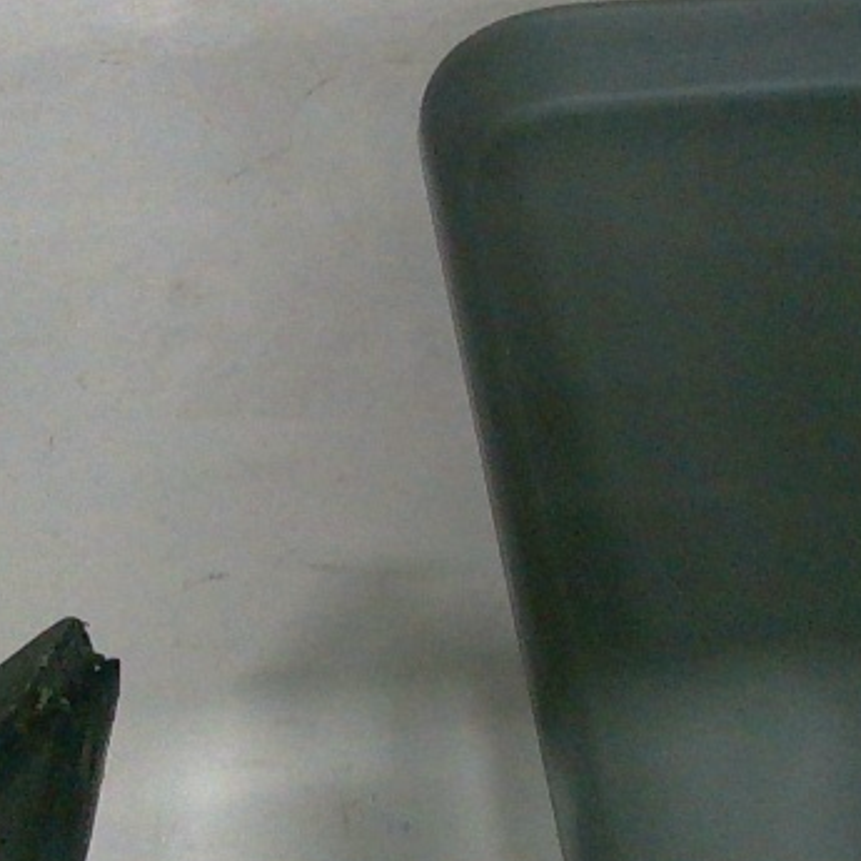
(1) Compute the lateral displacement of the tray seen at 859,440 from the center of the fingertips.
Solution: Right 55 mm
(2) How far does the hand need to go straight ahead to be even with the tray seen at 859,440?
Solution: About 50 mm
